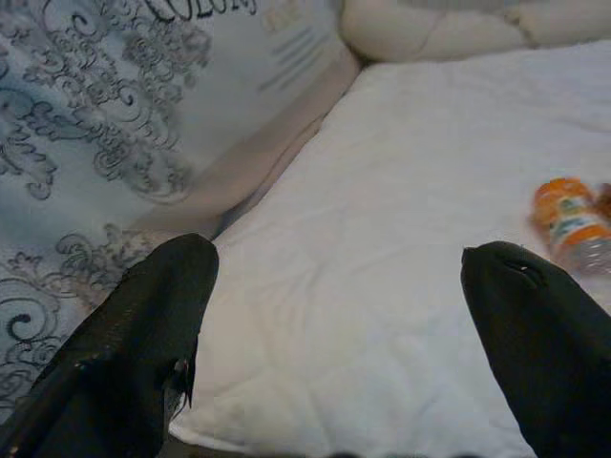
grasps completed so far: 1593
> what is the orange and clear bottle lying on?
the white quilted surface
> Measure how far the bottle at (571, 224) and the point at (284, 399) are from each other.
about 328 mm
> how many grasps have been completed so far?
1593 grasps
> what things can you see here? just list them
white quilted surface, patterned fabric, orange and clear bottle, black gripper fingers
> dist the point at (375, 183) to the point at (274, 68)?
about 318 mm
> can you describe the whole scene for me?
two black gripper fingers reach in over a white quilted surface that looks like bedding. on the left there's pale fabric with dark swirly patterns and some lettering, and a bottle with orange on it lies over on the right. a puffy cream-colored thing runs along the back.
